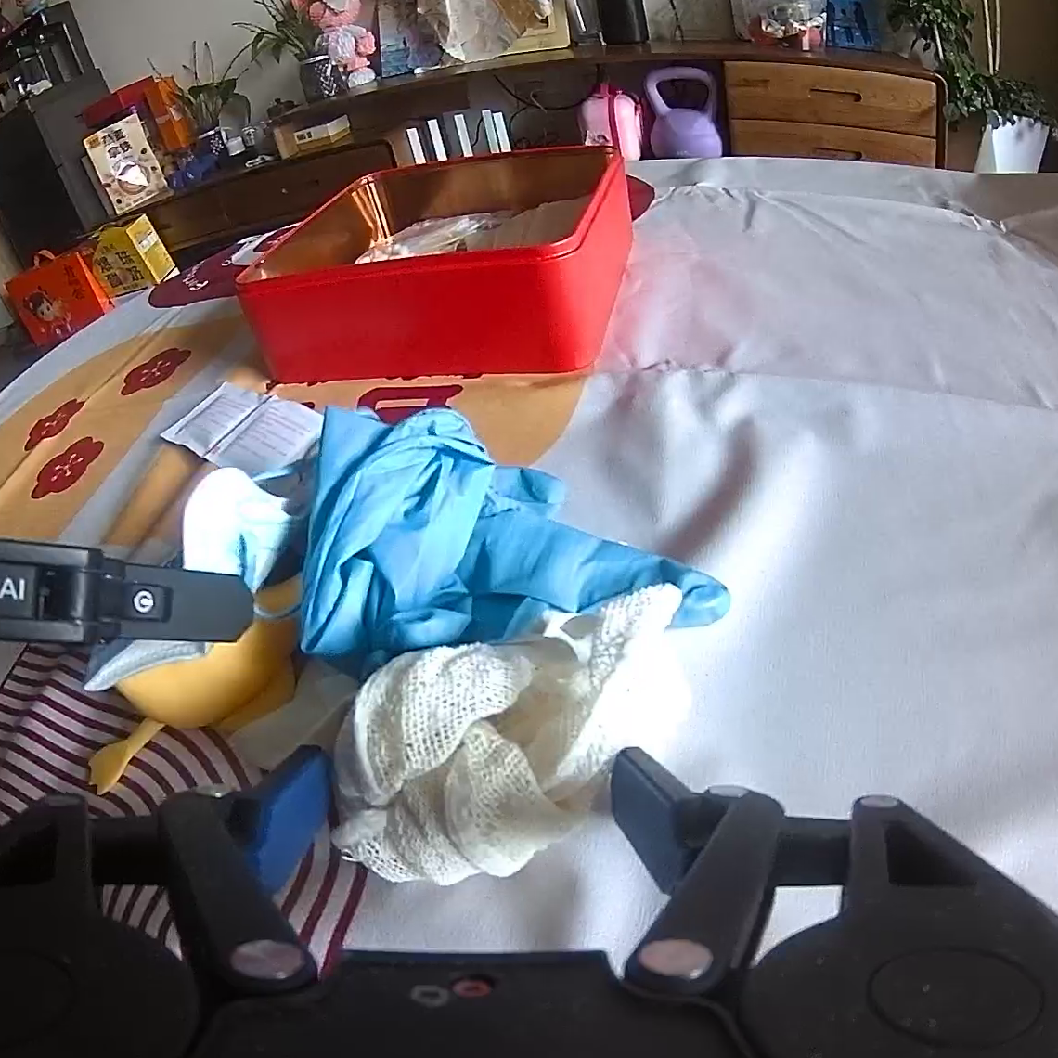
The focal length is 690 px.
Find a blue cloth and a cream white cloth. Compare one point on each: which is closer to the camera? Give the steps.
Blue cloth: pixel (434, 542), depth ≈ 18.3 cm
Cream white cloth: pixel (470, 755), depth ≈ 12.9 cm
Comparison: 12.9 < 18.3
Closer: cream white cloth
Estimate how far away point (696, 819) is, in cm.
9.4
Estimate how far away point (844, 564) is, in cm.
19.7
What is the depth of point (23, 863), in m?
0.070
